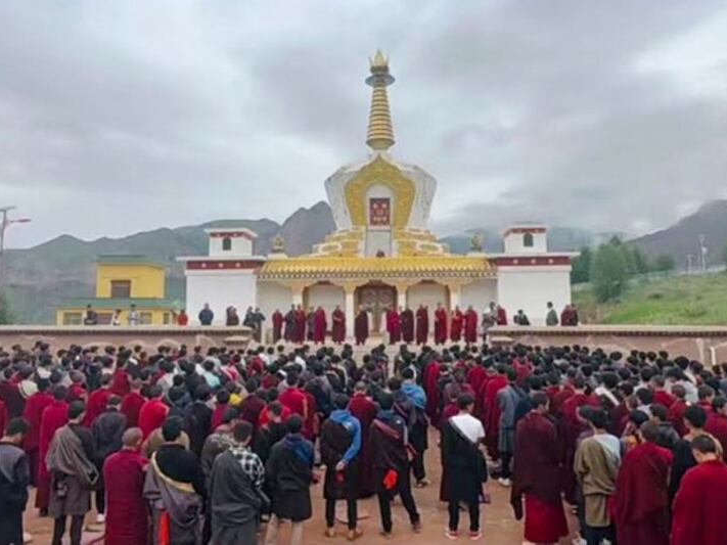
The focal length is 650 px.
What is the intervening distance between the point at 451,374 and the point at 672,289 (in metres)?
54.9

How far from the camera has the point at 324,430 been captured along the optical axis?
23.8 ft

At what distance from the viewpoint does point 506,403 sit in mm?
8820

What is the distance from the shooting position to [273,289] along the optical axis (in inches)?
1095

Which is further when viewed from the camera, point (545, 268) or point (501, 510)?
point (545, 268)

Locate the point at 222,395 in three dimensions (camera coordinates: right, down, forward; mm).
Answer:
(-1617, 1407, 7469)

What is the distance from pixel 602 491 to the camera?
6.14 m

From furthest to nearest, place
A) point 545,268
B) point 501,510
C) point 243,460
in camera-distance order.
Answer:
point 545,268 → point 501,510 → point 243,460

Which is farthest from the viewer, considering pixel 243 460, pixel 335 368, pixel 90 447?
pixel 335 368

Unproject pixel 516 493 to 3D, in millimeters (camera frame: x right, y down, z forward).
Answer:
(1623, 2338, 6845)

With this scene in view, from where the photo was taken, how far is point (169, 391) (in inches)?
326

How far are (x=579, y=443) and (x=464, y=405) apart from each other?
139 cm

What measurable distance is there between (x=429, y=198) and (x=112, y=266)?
24.3 m

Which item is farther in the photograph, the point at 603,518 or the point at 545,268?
the point at 545,268

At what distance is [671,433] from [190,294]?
23.8m

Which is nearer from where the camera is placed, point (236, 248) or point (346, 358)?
point (346, 358)

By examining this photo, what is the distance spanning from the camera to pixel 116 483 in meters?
5.87

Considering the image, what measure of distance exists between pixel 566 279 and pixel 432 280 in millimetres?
5522

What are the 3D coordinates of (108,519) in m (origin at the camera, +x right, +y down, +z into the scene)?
(-2.30, 2.24, 5.91)

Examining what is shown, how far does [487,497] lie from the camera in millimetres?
8856

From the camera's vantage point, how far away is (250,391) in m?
8.61

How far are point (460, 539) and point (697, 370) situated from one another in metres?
5.25

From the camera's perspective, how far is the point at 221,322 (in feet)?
88.9
